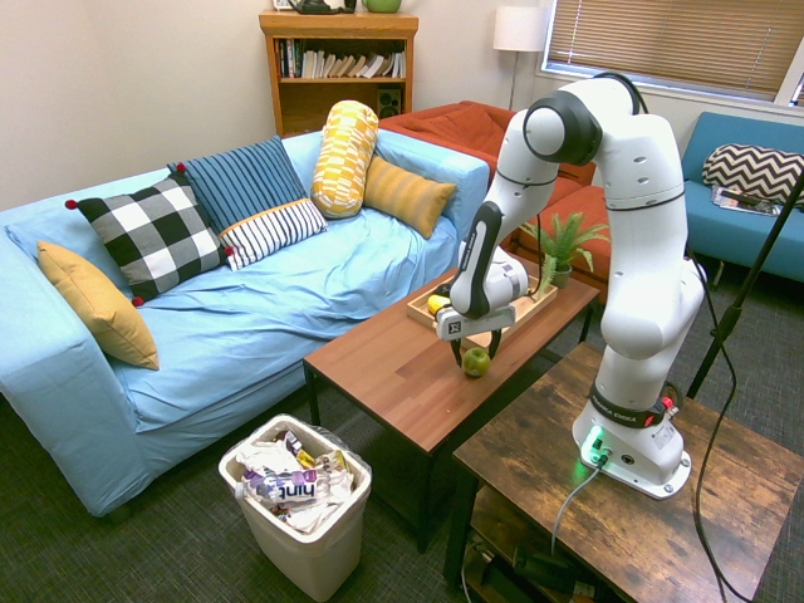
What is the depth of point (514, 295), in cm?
105.4
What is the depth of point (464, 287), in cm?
101.6
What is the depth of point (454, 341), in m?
1.226
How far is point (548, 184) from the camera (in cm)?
89.7
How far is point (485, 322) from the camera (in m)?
1.215
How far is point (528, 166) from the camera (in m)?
0.874
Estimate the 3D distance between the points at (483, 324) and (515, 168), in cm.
43.9
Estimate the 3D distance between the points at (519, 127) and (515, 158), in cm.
5.2
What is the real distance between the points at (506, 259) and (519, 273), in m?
0.042
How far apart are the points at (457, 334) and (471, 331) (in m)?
0.036
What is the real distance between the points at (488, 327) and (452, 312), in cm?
10.5
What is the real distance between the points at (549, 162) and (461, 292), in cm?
30.1
